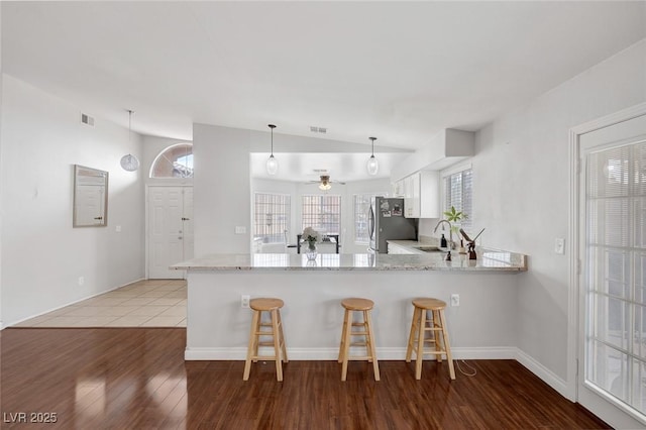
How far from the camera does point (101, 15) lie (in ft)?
6.70

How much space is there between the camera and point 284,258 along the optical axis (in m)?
3.06

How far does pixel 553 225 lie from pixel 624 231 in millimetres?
474

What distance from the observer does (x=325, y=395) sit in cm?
220

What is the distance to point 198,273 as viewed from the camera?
2.74 metres

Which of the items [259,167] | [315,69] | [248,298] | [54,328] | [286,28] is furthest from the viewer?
[259,167]

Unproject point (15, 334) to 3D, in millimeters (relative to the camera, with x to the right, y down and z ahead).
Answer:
(-3362, 1309, 3256)

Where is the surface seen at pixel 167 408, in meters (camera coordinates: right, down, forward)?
(-1.07, 1.32, 2.04)

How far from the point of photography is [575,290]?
82.1 inches

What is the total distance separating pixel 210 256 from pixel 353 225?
5272mm

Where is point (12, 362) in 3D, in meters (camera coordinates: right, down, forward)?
(-2.75, 1.31, 2.64)

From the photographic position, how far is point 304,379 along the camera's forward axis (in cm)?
242

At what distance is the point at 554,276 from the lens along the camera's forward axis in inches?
89.6

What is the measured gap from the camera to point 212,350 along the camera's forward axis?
2.74 m

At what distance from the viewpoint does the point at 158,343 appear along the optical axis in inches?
121

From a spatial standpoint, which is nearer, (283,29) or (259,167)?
(283,29)

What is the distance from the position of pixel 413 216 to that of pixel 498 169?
196cm

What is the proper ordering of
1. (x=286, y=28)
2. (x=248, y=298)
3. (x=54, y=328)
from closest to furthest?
(x=286, y=28) → (x=248, y=298) → (x=54, y=328)

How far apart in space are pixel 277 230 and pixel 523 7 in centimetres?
703

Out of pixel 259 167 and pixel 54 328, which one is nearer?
pixel 54 328

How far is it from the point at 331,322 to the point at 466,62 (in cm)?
234

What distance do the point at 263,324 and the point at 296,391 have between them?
23.7 inches
